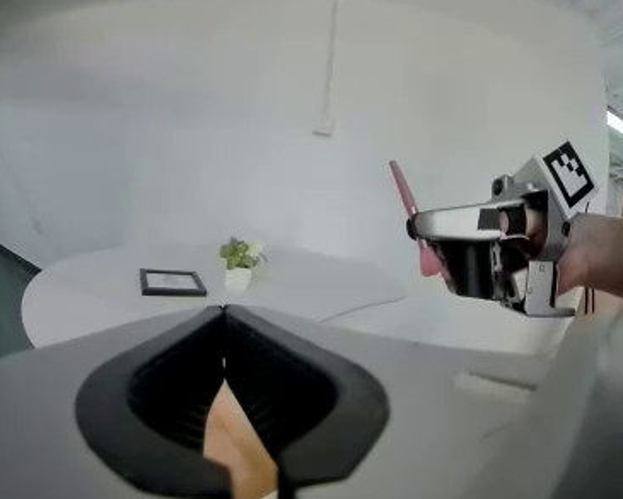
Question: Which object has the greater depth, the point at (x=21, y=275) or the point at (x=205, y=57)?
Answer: point at (x=21, y=275)

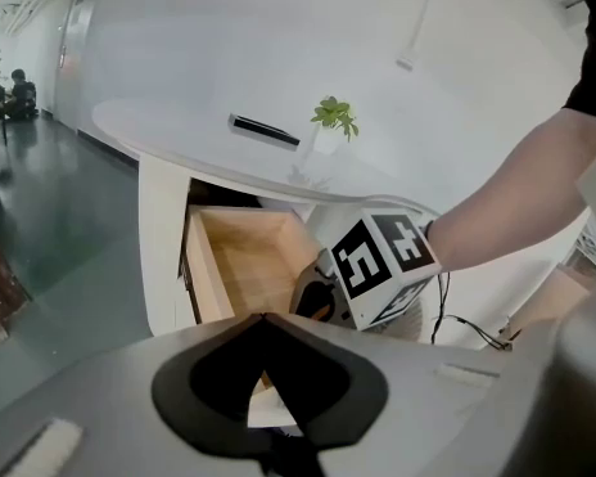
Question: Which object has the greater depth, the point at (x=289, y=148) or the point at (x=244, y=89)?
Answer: point at (x=244, y=89)

